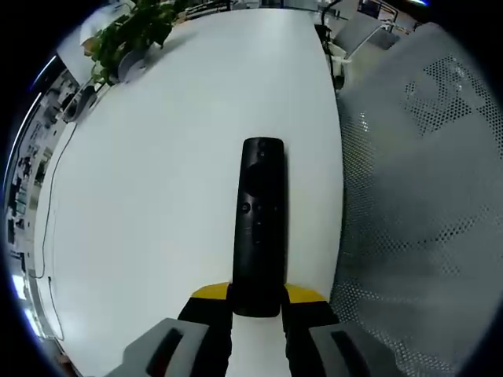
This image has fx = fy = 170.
Input: Across, is the black remote control bigger than 0.01 metres?
Output: Yes
Input: How far is the black remote control from where the picture was taken? [m]
Output: 0.100
